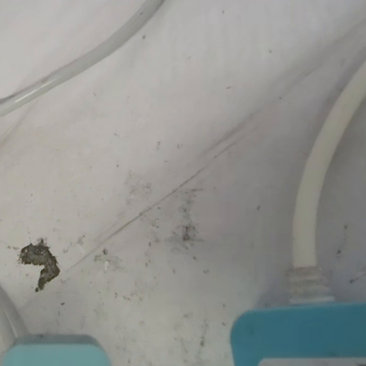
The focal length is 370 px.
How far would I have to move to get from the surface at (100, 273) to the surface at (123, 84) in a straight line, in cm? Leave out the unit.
10.1

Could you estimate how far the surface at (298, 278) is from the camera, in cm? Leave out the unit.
15.2

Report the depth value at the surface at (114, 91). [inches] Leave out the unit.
8.6

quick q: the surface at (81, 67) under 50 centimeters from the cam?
yep

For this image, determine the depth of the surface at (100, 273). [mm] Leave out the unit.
193

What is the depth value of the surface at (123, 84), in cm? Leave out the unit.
21.7

